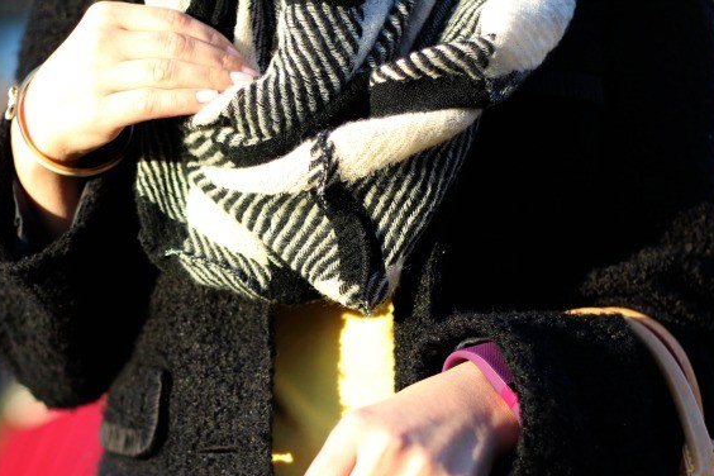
Measure the width of the gold bangle bracelet from the image.
A. 2.7 in
B. 4.6 in
C. 1.0 in
D. 1.6 in
Answer: A.
